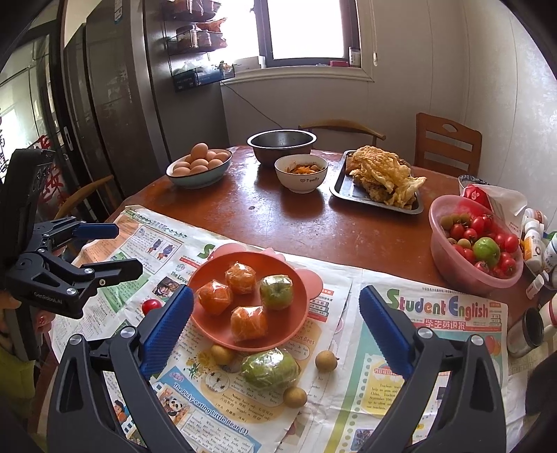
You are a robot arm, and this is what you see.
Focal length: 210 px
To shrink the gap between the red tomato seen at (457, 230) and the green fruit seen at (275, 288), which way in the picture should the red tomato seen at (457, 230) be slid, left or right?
left
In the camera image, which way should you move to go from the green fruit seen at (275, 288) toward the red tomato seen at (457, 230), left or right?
right
